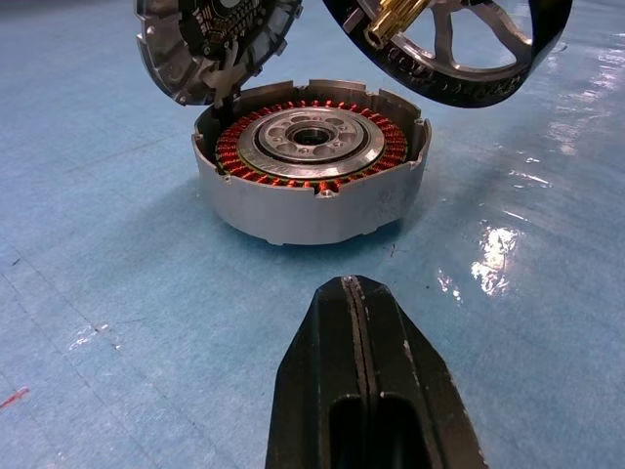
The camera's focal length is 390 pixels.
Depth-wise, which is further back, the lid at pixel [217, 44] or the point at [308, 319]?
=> The lid at pixel [217, 44].
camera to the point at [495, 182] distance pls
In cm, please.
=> 18.2 cm.
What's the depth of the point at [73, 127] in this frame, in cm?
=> 22.6 cm.
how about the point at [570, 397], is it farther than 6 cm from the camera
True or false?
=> True.
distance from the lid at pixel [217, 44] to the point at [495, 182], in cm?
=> 13.8 cm.
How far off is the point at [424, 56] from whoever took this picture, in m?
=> 0.141 m.
